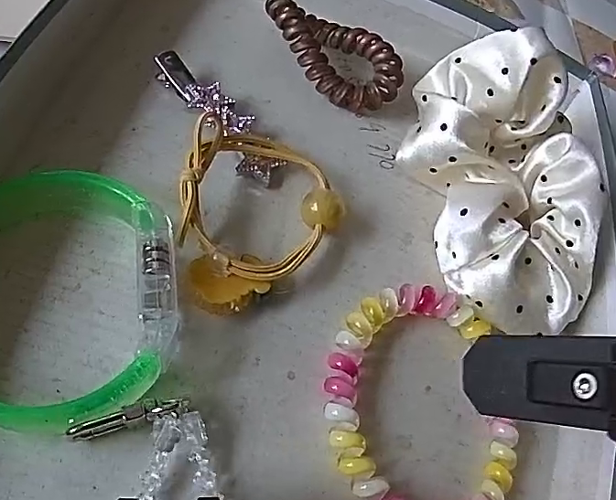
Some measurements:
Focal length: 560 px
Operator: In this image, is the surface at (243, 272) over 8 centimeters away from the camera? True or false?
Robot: True.
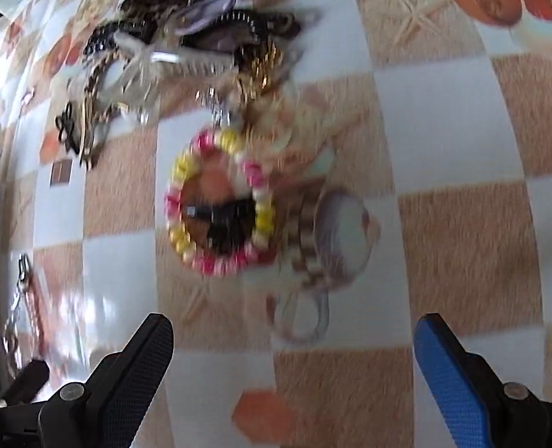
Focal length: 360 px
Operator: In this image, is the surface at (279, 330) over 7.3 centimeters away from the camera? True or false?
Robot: True.
